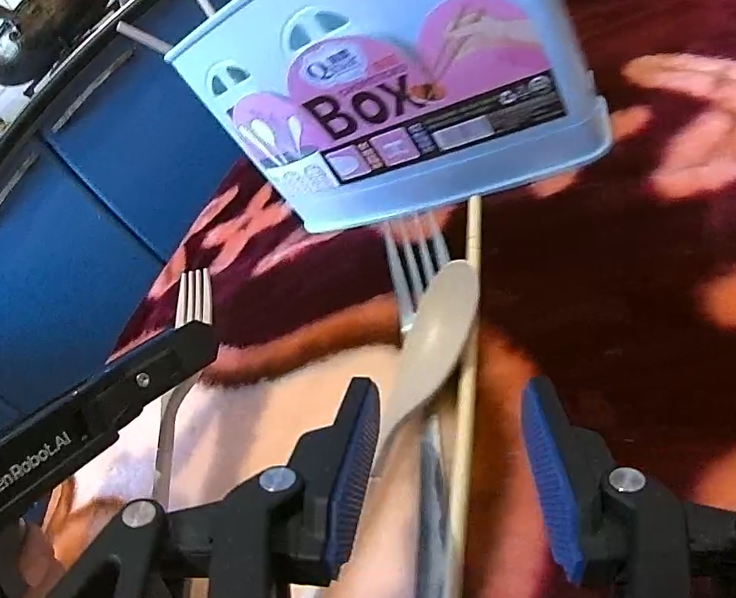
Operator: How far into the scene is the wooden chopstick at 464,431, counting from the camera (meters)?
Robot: Close to 0.143 meters.
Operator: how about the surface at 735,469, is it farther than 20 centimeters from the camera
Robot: nope
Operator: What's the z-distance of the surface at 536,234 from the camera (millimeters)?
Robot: Looks like 181 millimeters.
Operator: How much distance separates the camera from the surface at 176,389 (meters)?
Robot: Approximately 0.185 meters.
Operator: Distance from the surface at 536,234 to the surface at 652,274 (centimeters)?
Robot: Roughly 5.4 centimeters.
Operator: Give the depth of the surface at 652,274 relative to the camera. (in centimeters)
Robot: 13.8 centimeters from the camera.
